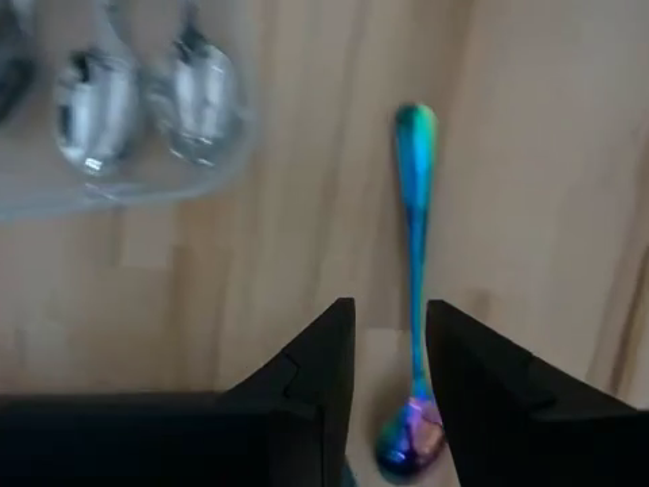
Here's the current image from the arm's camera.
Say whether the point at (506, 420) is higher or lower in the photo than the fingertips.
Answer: Lower.
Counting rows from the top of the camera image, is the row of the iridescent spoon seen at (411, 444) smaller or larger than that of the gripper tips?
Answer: Larger.
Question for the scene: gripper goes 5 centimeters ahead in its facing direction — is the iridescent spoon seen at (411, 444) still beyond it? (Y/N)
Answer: Y.
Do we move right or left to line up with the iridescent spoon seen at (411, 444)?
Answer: right
